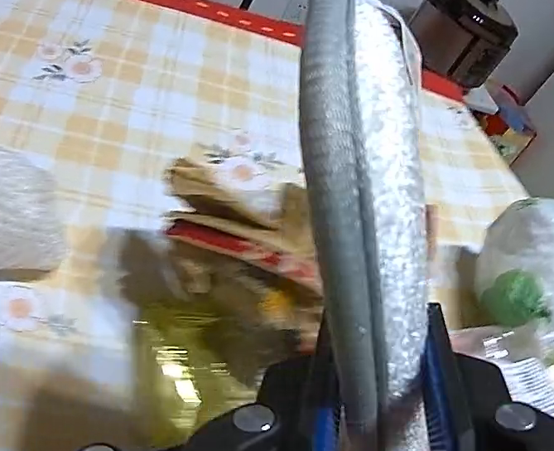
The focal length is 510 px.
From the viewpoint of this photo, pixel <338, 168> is 7 centimetres away.
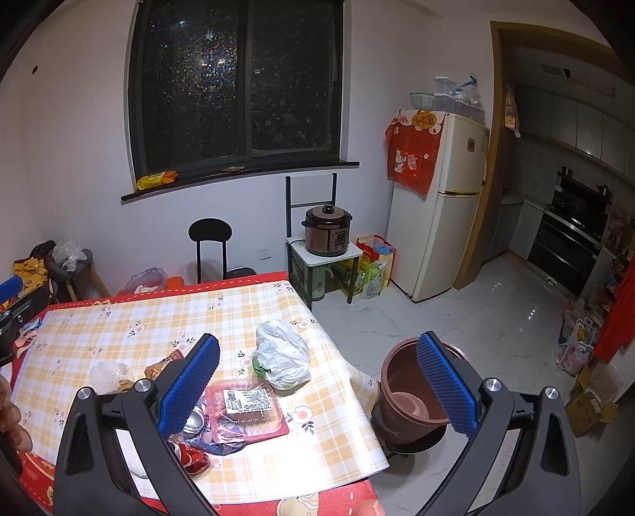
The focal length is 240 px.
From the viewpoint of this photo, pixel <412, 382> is 65 centimetres away.
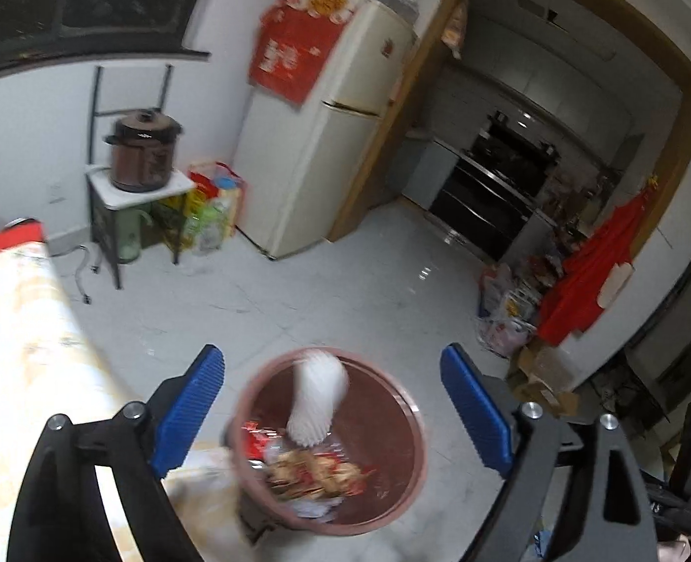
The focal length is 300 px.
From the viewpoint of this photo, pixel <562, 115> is 204 centimetres away.
